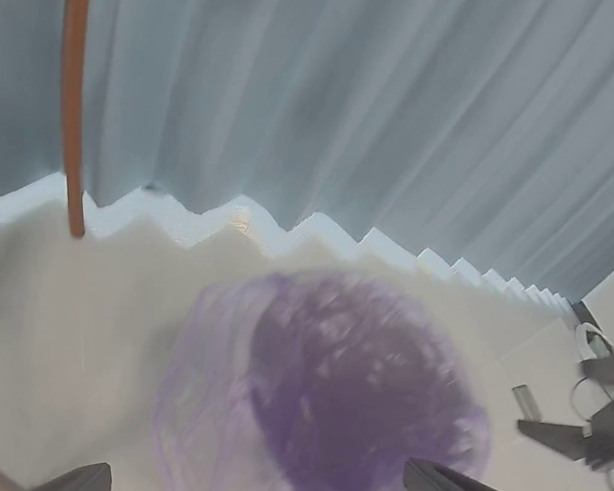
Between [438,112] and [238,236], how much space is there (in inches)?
19.08

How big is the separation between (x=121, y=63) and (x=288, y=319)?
16.70 inches

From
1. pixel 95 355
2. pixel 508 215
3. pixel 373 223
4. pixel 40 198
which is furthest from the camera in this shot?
pixel 508 215

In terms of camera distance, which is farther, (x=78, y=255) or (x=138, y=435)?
(x=78, y=255)

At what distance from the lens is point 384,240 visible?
92.7 centimetres

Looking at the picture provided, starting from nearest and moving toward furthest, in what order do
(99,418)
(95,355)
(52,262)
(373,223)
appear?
1. (99,418)
2. (95,355)
3. (52,262)
4. (373,223)

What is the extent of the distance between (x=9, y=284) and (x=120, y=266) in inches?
7.20

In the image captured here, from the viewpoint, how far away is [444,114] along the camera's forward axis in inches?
24.54

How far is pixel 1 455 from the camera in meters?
0.194

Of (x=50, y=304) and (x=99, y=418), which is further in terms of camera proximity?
(x=50, y=304)

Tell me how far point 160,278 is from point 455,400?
460 mm

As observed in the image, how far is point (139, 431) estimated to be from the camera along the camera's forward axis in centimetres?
30.1

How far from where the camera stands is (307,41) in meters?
0.520

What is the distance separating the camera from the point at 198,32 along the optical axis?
0.445 metres

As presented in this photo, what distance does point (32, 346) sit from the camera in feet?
1.002

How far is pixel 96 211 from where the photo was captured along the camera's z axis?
0.530m

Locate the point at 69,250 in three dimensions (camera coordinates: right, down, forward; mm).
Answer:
(-395, -7, 444)

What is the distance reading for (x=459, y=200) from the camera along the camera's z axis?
2.665ft

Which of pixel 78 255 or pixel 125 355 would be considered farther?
pixel 78 255

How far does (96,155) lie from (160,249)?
20.0 cm

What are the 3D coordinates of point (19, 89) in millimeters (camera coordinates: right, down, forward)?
(-414, -267, 349)

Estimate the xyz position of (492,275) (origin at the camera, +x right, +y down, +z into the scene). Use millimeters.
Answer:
(745, 91, 1206)

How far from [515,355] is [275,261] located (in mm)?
842
